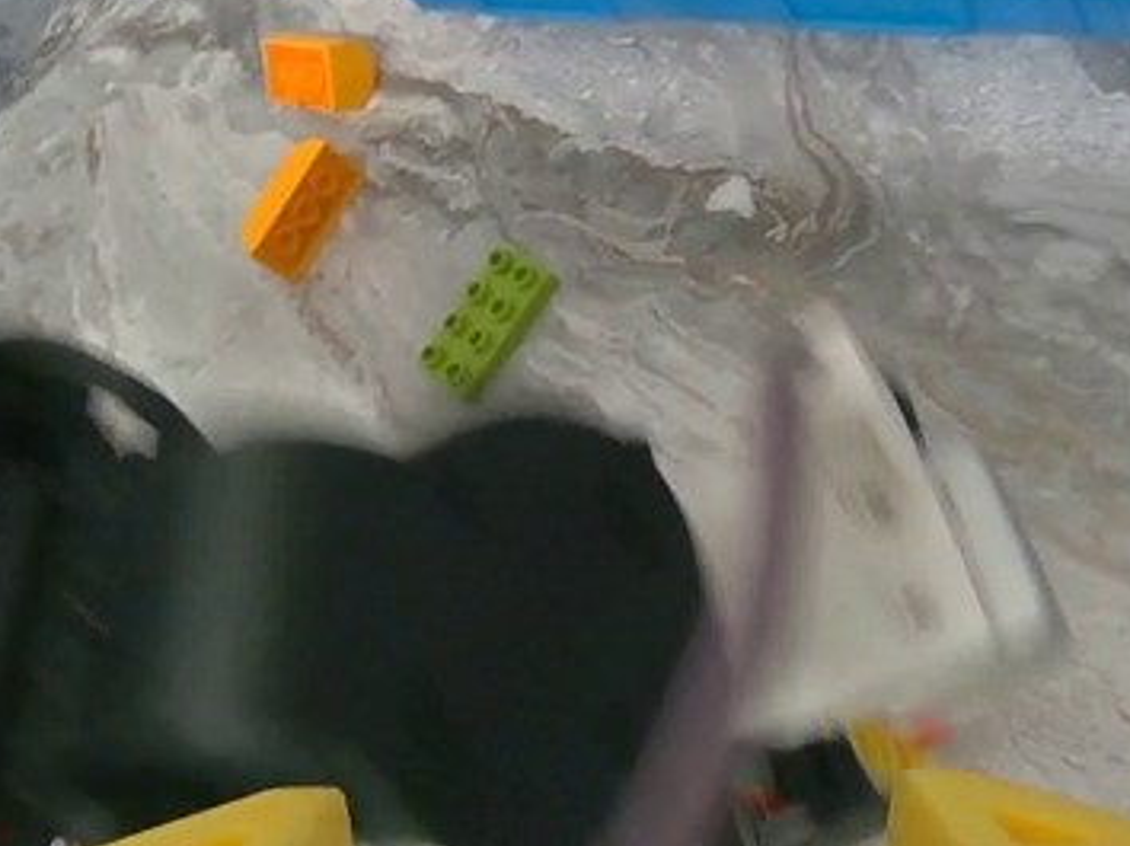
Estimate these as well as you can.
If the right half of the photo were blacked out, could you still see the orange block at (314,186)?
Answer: Yes
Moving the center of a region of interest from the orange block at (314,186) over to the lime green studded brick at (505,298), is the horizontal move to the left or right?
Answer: Right
